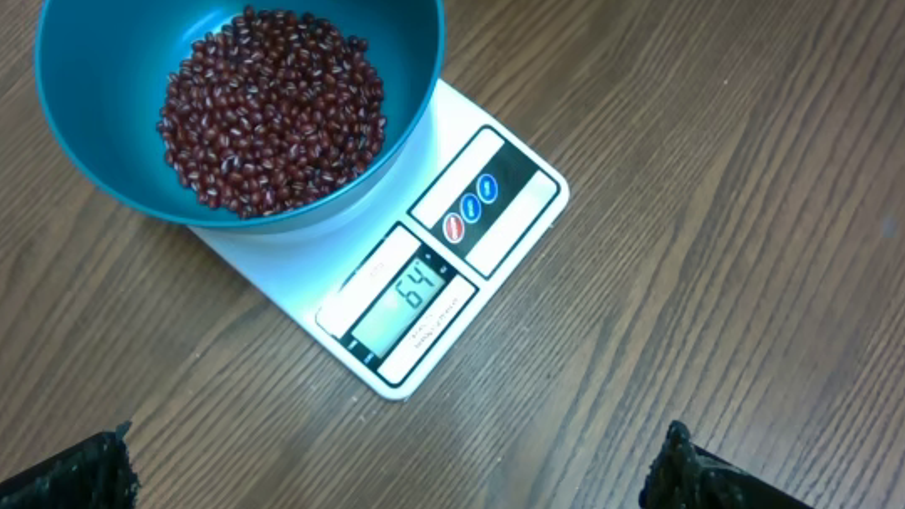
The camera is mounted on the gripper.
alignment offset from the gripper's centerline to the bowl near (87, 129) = left: 133 mm / up: 25 mm
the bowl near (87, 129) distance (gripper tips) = 213 mm
